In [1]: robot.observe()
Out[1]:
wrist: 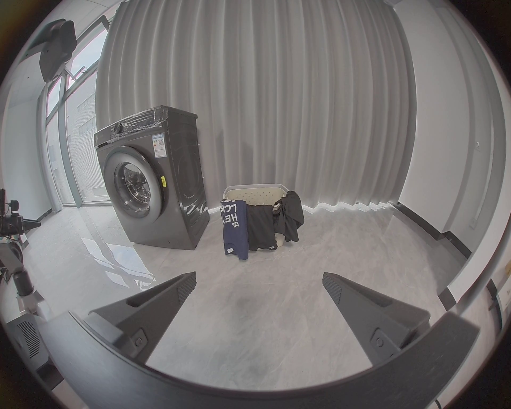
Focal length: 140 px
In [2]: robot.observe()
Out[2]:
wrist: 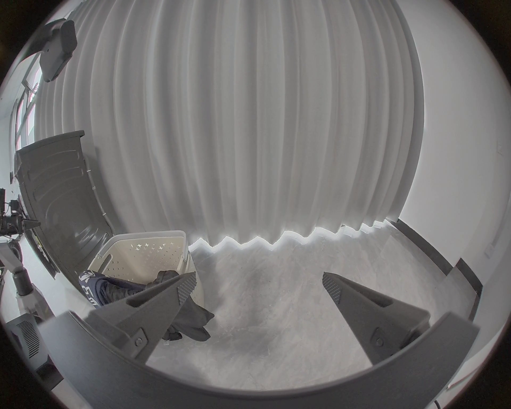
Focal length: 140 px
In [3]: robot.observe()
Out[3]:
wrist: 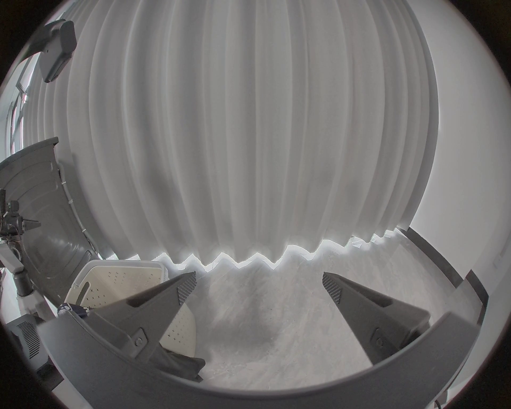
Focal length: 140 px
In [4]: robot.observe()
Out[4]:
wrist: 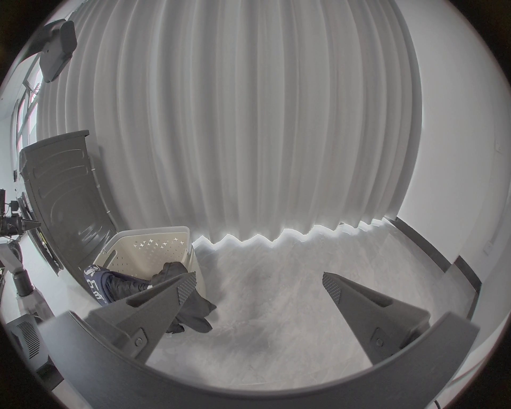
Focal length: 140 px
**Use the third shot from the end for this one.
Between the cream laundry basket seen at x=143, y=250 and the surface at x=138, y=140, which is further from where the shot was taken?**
the surface at x=138, y=140

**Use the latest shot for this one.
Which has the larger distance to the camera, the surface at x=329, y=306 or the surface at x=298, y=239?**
the surface at x=298, y=239

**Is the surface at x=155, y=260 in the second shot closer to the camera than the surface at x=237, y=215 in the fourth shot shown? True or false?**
true

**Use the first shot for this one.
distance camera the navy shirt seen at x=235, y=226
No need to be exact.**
69 cm

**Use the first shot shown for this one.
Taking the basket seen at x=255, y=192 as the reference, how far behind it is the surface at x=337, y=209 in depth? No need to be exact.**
38 cm

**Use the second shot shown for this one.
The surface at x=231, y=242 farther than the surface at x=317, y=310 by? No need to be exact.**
43 cm

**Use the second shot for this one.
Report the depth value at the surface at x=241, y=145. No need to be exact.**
61 cm

